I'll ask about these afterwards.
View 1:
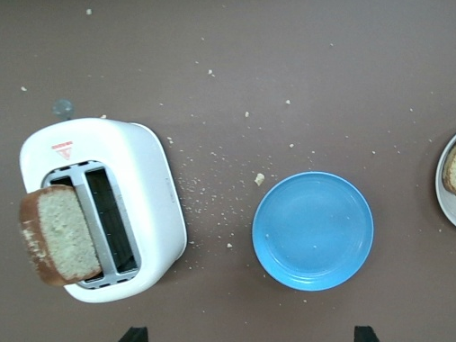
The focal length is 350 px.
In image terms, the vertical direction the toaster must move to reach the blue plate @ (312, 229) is down.
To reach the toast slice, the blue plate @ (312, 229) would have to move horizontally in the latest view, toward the left.
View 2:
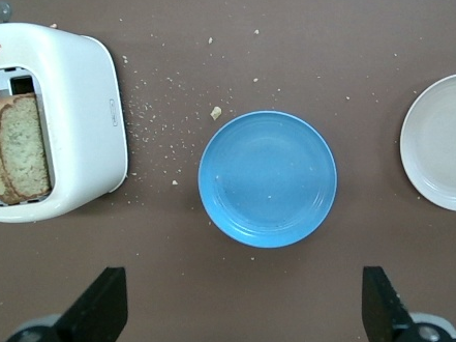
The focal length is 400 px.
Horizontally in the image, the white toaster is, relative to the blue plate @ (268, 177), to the left.
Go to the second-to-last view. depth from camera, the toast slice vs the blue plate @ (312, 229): closer
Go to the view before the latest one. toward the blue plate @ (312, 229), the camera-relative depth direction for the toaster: farther
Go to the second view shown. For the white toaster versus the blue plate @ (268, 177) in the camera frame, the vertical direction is up.
